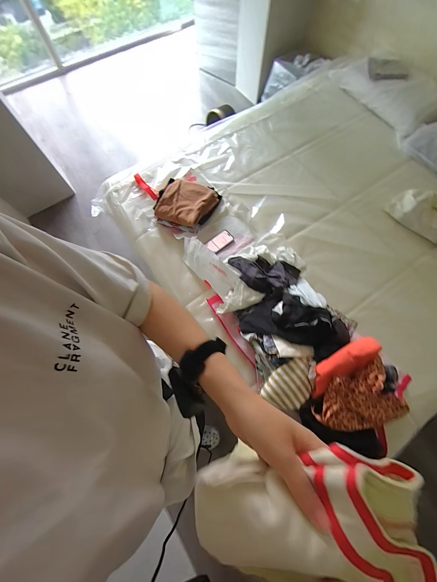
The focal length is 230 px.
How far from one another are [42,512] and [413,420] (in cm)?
118.0

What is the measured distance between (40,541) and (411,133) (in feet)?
6.828

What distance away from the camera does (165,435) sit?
356 millimetres

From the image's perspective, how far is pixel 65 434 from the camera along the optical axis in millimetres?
199

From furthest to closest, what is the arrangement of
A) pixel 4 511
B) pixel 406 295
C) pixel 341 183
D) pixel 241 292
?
1. pixel 341 183
2. pixel 406 295
3. pixel 241 292
4. pixel 4 511

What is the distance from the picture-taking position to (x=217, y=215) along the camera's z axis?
1194 millimetres

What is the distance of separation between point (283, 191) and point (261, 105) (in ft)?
2.390

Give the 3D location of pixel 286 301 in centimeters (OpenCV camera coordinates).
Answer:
(24.5, 3.9, 83.7)

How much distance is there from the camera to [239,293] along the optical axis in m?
0.918

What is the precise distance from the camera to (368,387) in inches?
28.95

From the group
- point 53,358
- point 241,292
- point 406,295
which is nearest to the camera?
point 53,358

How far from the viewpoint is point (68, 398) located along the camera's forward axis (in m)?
0.207

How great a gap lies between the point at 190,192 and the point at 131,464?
1.118 metres

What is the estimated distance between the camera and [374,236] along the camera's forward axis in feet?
3.698

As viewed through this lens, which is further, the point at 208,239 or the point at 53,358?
the point at 208,239

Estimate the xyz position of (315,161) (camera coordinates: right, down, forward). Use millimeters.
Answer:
(566, -760, 1355)

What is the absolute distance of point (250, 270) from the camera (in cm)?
94.3

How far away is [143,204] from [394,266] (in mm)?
1245

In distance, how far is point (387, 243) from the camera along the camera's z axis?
111.0 cm

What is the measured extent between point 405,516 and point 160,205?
1.184 meters

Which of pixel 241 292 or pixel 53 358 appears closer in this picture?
pixel 53 358

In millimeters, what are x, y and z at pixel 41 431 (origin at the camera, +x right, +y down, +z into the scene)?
(-141, 112, 185)
